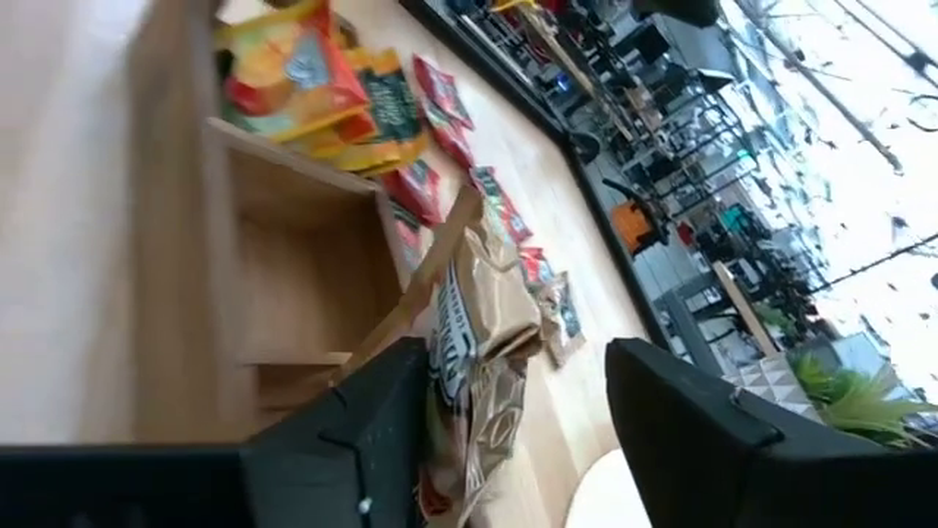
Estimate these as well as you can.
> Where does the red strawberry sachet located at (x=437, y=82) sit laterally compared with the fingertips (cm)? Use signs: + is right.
-4.3
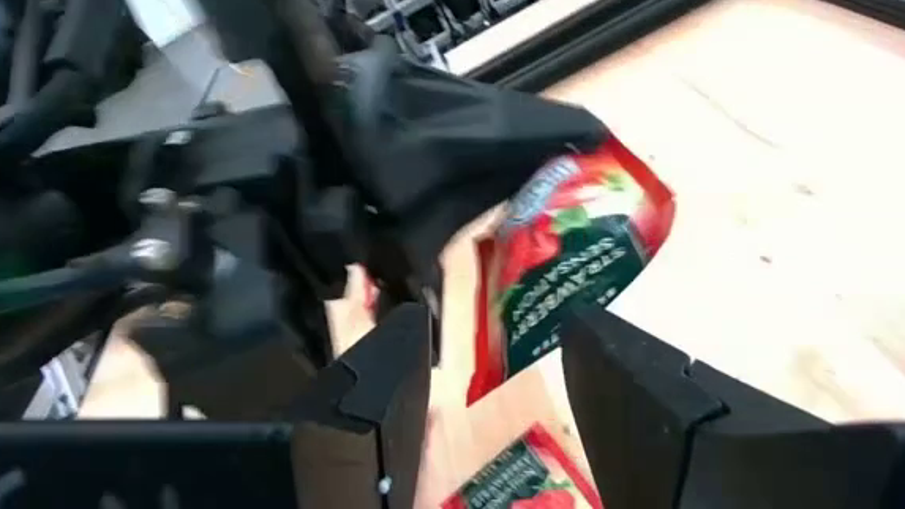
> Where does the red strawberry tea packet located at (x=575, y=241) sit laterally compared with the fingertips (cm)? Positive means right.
2.5
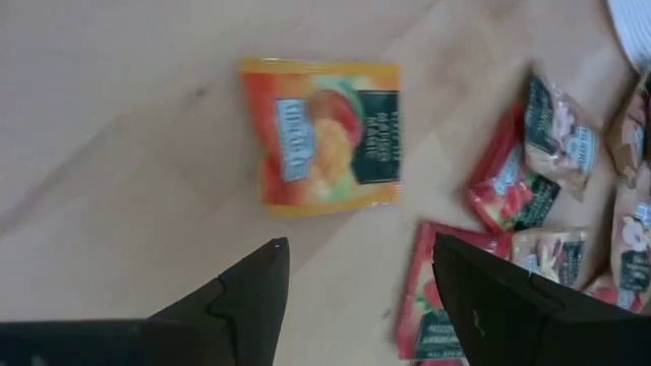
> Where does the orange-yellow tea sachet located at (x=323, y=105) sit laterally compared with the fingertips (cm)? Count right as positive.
-1.2
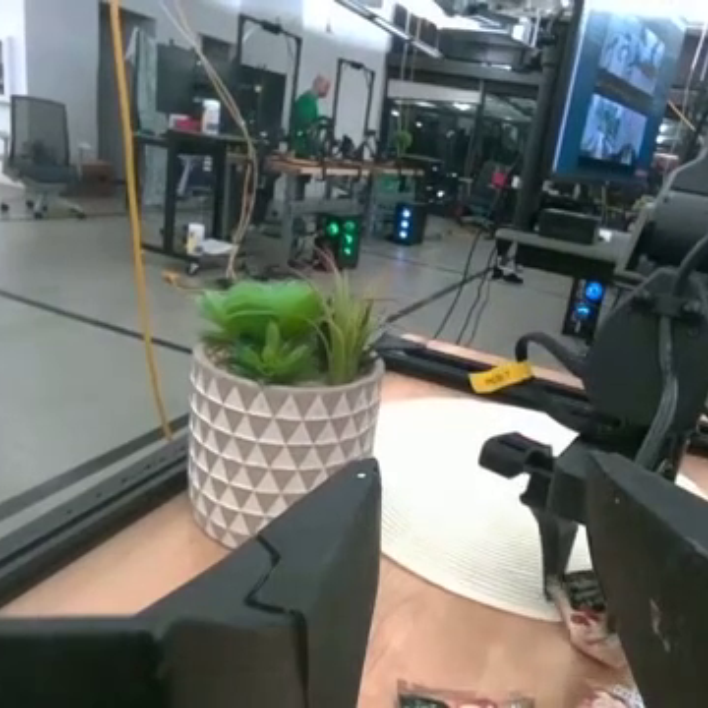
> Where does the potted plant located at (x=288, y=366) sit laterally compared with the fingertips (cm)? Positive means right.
-9.3
